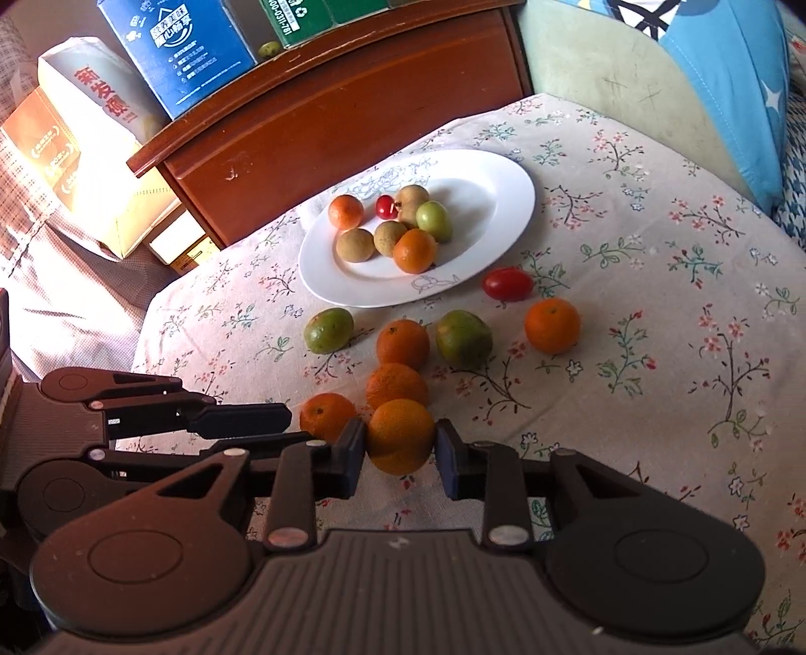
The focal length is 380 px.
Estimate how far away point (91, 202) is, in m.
0.38
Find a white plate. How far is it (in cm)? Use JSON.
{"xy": [485, 192], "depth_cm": 29.0}
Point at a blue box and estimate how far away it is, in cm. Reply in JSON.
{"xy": [189, 49], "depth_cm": 30.5}
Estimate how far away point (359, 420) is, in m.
0.14
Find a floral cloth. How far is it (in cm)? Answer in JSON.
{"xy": [681, 385], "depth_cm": 14.8}
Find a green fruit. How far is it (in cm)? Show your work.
Position in the image: (328, 330)
Edge pixels: (304, 339), (353, 323)
Size in the image = sqrt((353 - 304)^2 + (339 - 323)^2) = 52 px
Physical size ≈ 3.4 cm
Distance from the camera = focal length * physical size / size in the image = 380 * 3.4 / 52 = 24.8 cm
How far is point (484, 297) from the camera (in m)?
0.23
